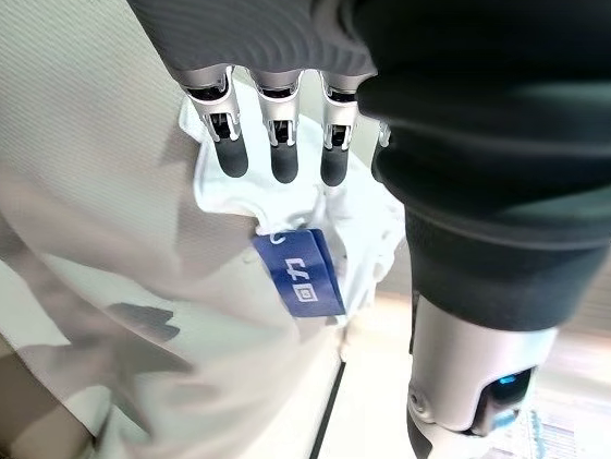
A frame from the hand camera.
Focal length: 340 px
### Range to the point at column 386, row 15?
Close to 51mm.

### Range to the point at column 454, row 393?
Close to 62mm.

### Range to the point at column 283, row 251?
Close to 252mm.

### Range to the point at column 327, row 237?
Close to 250mm.

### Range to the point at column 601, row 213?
Close to 45mm.

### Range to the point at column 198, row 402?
Close to 317mm.

